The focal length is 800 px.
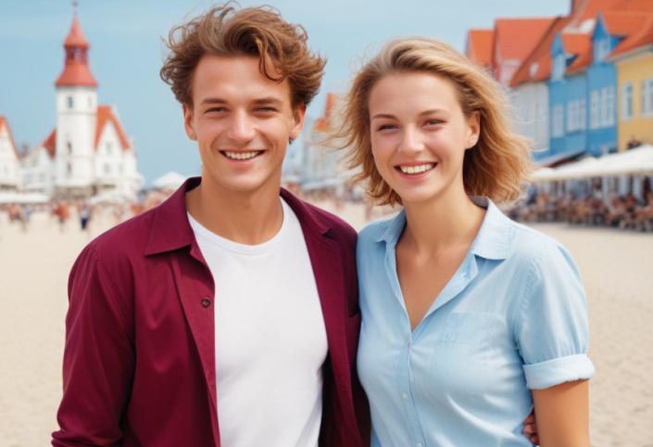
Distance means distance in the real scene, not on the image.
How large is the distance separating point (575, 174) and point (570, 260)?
28.7 metres

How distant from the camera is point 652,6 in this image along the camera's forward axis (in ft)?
141

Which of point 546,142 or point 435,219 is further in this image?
point 546,142

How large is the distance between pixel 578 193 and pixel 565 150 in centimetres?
318

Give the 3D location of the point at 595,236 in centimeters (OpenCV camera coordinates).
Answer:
(886, 41, 2666)

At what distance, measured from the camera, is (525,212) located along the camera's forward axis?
3720 cm

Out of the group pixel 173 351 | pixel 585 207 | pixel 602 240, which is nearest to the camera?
pixel 173 351

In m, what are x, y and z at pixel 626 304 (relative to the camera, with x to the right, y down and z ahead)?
(4.84, 1.31, 13.06)

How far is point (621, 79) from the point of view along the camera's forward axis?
38479mm

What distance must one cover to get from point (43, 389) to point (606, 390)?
232 inches

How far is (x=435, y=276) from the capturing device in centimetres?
250

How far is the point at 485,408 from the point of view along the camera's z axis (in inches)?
90.7

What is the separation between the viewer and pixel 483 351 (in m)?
2.28

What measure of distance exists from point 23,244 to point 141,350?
3416 centimetres

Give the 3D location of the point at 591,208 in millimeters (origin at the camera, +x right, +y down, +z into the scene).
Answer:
(10525, -611, 32115)

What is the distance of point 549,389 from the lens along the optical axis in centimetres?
227

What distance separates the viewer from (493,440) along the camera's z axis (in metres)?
2.30

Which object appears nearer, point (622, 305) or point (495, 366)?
point (495, 366)

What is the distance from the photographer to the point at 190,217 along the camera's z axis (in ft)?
8.34

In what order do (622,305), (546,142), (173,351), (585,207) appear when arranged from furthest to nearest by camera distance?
(546,142) → (585,207) → (622,305) → (173,351)

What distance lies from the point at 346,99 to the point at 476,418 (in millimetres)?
1219

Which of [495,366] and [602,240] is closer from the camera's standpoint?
[495,366]

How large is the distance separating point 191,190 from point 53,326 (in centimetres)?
1066
